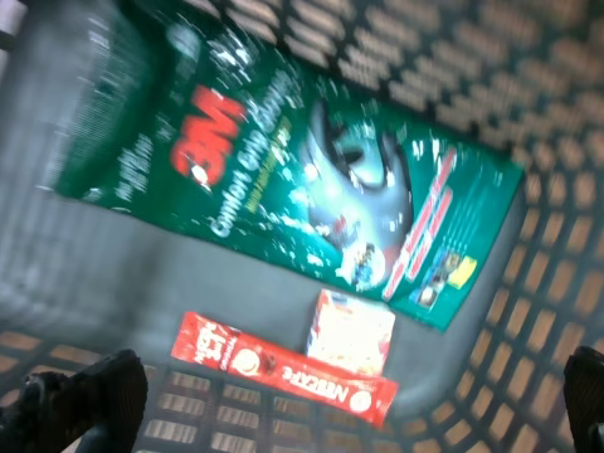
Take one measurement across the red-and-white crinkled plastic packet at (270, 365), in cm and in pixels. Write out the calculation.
Actual size ≈ 16.1 cm
Edge pixels: (179, 333), (388, 406)
Size in pixels = √((388 - 179)² + (406 - 333)²) = 221 px
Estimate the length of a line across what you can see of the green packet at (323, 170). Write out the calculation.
Actual size ≈ 29.2 cm
Edge pixels: (89, 87), (497, 232)
Size in pixels = √((497 - 89)² + (232 - 87)²) = 433 px
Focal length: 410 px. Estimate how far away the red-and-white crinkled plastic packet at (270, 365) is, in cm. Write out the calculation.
Distance = focal length · actual size / size in pixels = 410 · 16.1 / 221 = 29.9 cm
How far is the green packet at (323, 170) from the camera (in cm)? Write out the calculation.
Distance = focal length · actual size / size in pixels = 410 · 29.2 / 433 = 27.6 cm
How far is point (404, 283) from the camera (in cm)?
30.2
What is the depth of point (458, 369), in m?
0.32
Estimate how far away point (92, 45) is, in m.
0.25
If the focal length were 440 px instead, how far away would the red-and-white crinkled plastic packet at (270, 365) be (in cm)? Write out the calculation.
Distance = focal length · actual size / size in pixels = 440 · 16.1 / 221 = 32.1 cm
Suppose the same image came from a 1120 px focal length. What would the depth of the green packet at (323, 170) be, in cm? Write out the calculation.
Distance = focal length · actual size / size in pixels = 1120 · 29.2 / 433 = 75.5 cm
